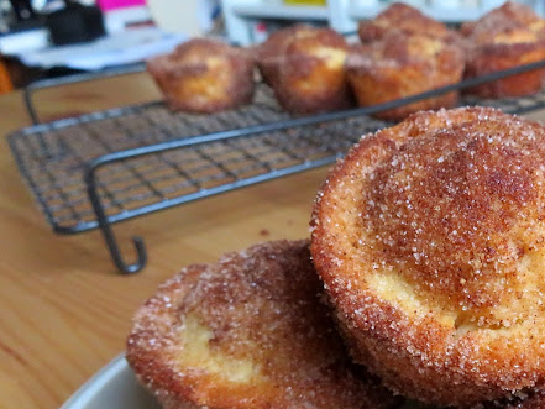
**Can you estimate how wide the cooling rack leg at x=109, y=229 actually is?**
~0.5 inches

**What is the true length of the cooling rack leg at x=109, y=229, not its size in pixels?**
~1.6 inches

